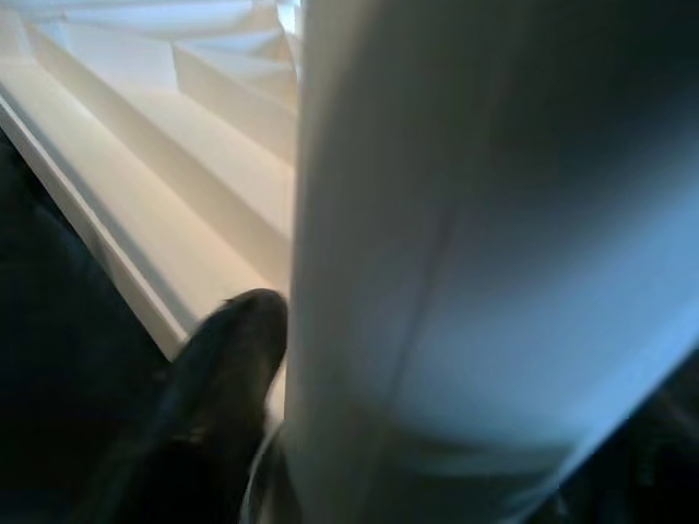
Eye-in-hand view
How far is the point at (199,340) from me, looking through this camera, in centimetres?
7.6 cm

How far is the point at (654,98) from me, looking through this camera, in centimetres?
4.1 cm

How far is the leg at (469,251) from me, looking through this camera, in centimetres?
5.0 cm

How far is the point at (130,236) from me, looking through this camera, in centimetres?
16.2 cm

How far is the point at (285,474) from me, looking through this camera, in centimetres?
7.2 cm

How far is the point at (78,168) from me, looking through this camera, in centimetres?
19.1 cm

